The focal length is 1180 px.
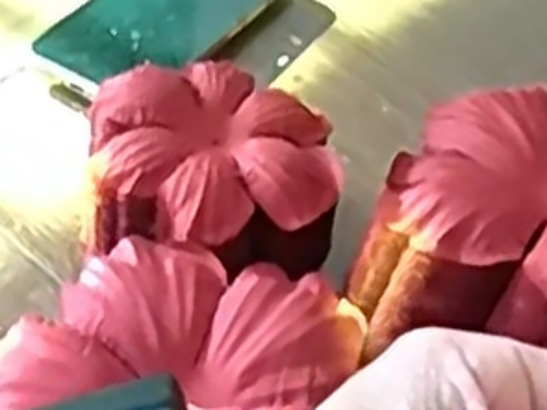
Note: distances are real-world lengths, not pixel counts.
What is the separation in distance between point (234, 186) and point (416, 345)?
196 millimetres

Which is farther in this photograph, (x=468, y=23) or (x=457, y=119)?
(x=468, y=23)

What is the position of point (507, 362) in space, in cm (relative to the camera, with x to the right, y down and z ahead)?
(5.3, 3.6, 27.9)

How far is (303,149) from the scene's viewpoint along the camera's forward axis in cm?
48.9

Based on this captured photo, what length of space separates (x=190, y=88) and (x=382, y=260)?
0.11 meters

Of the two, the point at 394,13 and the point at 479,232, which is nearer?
the point at 479,232

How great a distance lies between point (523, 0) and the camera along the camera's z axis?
0.72 metres

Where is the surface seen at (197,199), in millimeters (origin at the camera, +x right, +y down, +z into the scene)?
(-29, -2, 459)

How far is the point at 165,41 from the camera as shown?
1.967 feet

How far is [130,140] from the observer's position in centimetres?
47.6

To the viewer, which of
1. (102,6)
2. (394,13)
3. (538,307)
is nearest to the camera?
(538,307)

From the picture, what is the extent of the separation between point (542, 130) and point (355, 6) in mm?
228

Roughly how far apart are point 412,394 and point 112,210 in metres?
0.23

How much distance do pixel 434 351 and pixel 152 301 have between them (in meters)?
0.15

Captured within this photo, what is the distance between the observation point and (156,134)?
48.5 centimetres

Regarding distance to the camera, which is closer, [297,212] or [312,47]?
[297,212]

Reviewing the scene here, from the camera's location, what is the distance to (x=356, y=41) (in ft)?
2.13

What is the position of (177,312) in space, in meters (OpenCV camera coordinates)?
(-0.034, 0.037, 0.413)

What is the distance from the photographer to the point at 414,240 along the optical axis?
0.43 meters

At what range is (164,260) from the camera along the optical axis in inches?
16.85

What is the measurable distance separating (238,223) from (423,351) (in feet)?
0.63

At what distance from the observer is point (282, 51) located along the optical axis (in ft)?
2.03

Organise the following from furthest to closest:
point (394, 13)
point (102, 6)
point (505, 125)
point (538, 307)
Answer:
point (394, 13) > point (102, 6) > point (505, 125) > point (538, 307)
